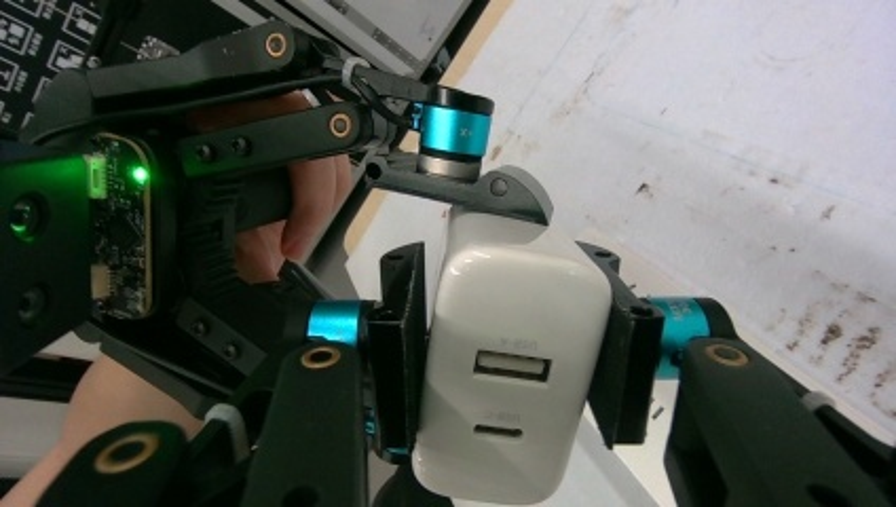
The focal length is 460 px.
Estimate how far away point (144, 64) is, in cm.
10.7
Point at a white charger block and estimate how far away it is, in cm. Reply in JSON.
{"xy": [525, 296], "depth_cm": 7.7}
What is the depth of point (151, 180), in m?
0.109
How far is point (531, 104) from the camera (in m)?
0.425
